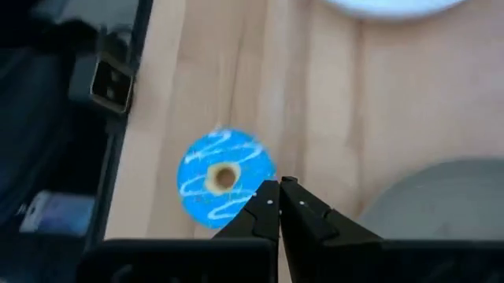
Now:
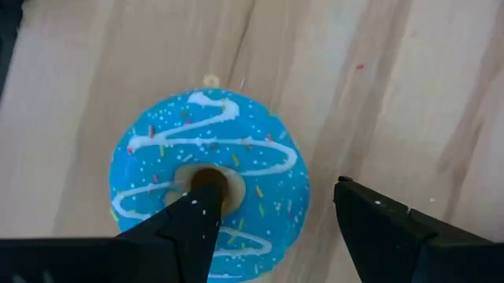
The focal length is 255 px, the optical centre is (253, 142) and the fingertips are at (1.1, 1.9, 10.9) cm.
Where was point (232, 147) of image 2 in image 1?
[230, 151]
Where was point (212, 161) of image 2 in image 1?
[223, 160]
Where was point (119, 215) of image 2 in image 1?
[182, 196]
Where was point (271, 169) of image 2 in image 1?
[250, 156]
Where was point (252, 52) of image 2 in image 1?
[237, 106]
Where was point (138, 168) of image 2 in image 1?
[190, 170]
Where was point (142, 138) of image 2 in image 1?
[191, 156]
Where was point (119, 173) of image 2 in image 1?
[182, 174]
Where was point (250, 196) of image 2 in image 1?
[245, 169]
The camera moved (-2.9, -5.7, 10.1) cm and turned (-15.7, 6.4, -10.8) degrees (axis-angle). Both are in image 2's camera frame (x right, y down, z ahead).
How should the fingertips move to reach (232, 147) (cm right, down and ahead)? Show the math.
In image 1: (230, 151)
Lens distortion: small
Without the rotation = (230, 151) rotated by (15.7, -6.4, 10.8) degrees = (205, 72)
Disparity in y = 72 - 147 = -75 px
Pixels from centre = 72 - 142 = -70 px
Depth = (focal length · move down - pixels from centre · move ahead) / disparity = (255 · (-5.7) - (-70) · 10.1) / (-75) = (-1453.5 - (-707)) / (-75) = -746.5 / (-75) = 10.0 cm
Right of the camera = (x - centre x) · depth / focal length = (232 - 253) · 10.0 / 255 = -0.8 cm
Down from the camera = (y - centre y) · depth / focal length = (147 - 142) · 10.0 / 255 = 0.2 cm
Offset = (right, down, depth) - fingertips = (-0.8, 0.2, 10.0) - (1.1, 1.9, 10.9) = (-1.9, -1.7, -0.9) cm
Between the fingers? no
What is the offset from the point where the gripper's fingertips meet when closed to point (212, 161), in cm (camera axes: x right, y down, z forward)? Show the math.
In image 1: (223, 160)
Lens distortion: small
Without the rotation = (223, 160) rotated by (15.7, -6.4, 10.8) degrees = (196, 80)
Disparity in y = 80 - 161 = -81 px
Pixels from centre = 80 - 142 = -62 px
Depth = (focal length · move down - pixels from centre · move ahead) / disparity = (255 · (-5.7) - (-62) · 10.1) / (-81) = (-1453.5 - (-626.2)) / (-81) = -827.3 / (-81) = 10.2 cm
Right of the camera = (x - centre x) · depth / focal length = (212 - 253) · 10.2 / 255 = -1.6 cm
Down from the camera = (y - centre y) · depth / focal length = (161 - 142) · 10.2 / 255 = 0.8 cm
Offset = (right, down, depth) - fingertips = (-1.6, 0.8, 10.2) - (1.1, 1.9, 10.9) = (-2.7, -1.1, -0.7) cm
Between the fingers? maybe
